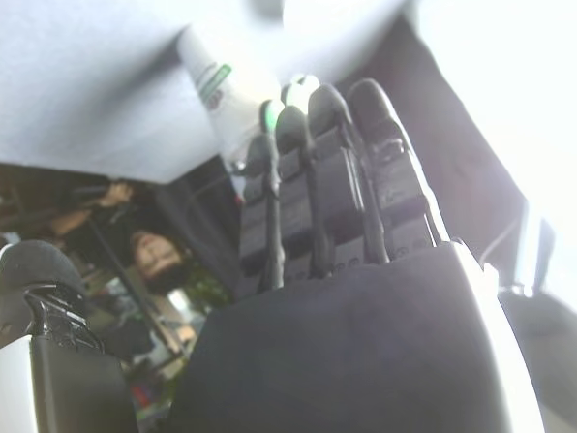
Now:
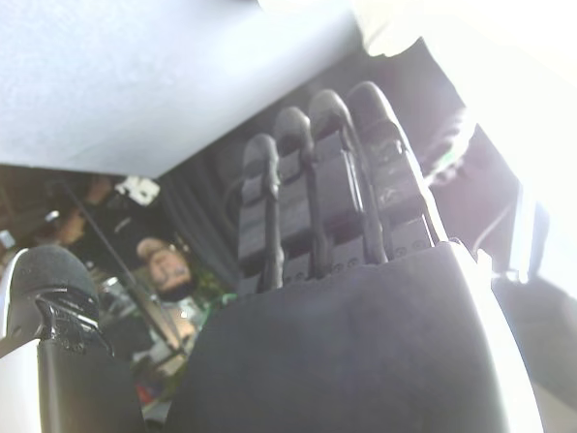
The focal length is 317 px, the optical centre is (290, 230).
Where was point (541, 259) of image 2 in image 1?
[546, 275]
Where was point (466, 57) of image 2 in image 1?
[475, 76]
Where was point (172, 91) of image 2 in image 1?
[194, 101]
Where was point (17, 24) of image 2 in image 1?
[64, 39]
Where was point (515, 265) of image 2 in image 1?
[520, 279]
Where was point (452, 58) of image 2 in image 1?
[462, 77]
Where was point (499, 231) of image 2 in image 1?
[504, 246]
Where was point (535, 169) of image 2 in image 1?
[541, 186]
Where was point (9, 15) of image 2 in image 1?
[58, 31]
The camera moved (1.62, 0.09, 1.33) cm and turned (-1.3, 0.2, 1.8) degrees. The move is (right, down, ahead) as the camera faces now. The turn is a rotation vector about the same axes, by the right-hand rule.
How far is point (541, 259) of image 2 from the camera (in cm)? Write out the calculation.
Same point in image 1: (546, 275)
Lens distortion: small
Without the rotation = (546, 275) rotated by (1.3, -0.2, -1.8) degrees = (545, 260)
Shift in x = 545 - 541 = 4 px, too small to triangulate
Depth ≈ 54.2 cm
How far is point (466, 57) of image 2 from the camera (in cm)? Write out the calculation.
Same point in image 1: (475, 76)
Lens distortion: small
Without the rotation = (475, 76) rotated by (1.3, -0.2, -1.8) degrees = (471, 62)
Shift in x = 471 - 466 = 5 px, too small to triangulate
Depth ≈ 53.4 cm
